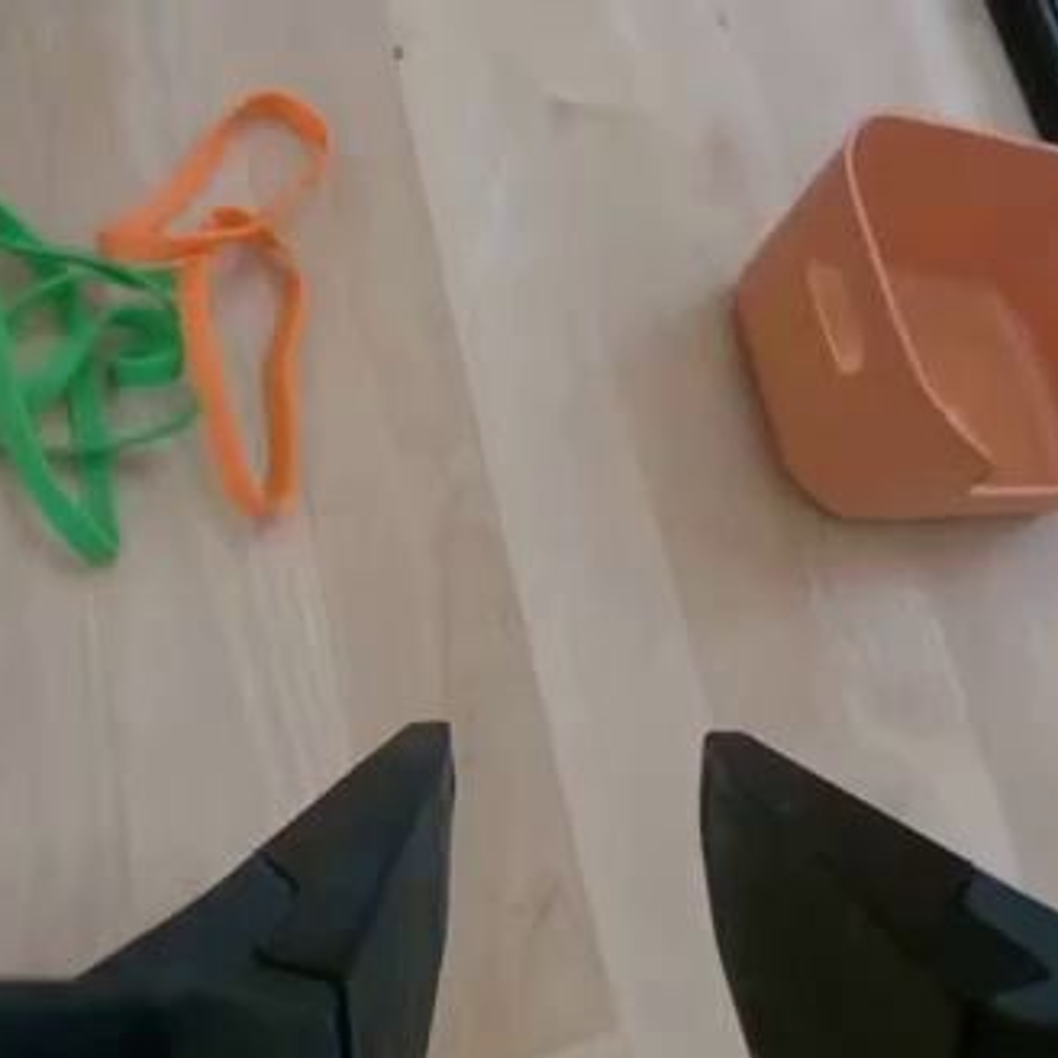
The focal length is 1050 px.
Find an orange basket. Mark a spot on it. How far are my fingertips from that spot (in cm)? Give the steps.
Where the fingertips would meet: pixel (585, 763), depth ≈ 10.9 cm
Orange basket: pixel (1001, 369), depth ≈ 35.8 cm
Forward = object depth - fingertip depth = 35.8 - 10.9 = 24.9 cm
Right of the fingertips ≈ 16.8 cm
Down from the fingertips ≈ -9.3 cm
Distance = √(forward² + right² + down²) = √(24.9² + 16.8² + (-9.3)²) = 31.4 cm
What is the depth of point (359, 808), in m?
0.082
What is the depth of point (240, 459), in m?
0.211
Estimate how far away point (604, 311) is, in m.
0.288
